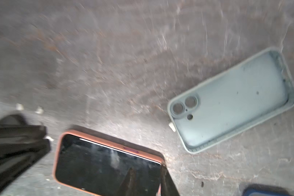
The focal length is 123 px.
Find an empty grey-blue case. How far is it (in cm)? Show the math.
Location: (232, 99)
Endpoints: (175, 130), (290, 72)
Apparent size = sqrt((290 - 175)^2 + (130 - 72)^2) = 129 px
True size ≈ 16.1 cm
Depth = focal length * true size / apparent size = 123 * 16.1 / 129 = 15.4 cm
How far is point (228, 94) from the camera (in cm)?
16.2
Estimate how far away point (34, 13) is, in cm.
16.5
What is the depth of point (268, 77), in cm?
15.8
